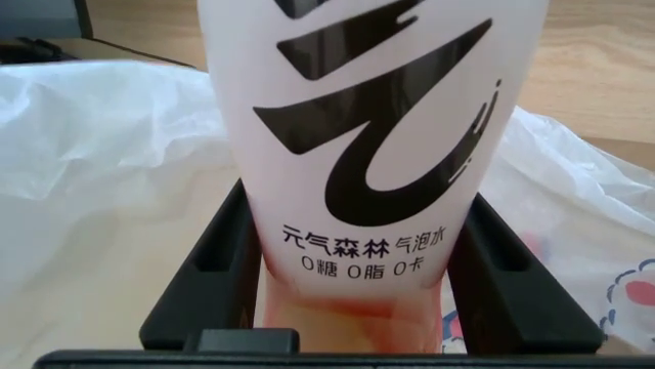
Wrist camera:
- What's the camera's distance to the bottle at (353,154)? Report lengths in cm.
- About 6.4 cm.
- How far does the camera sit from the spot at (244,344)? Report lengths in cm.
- 6.0 cm or so.
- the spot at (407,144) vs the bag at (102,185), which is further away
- The bag at (102,185) is further.
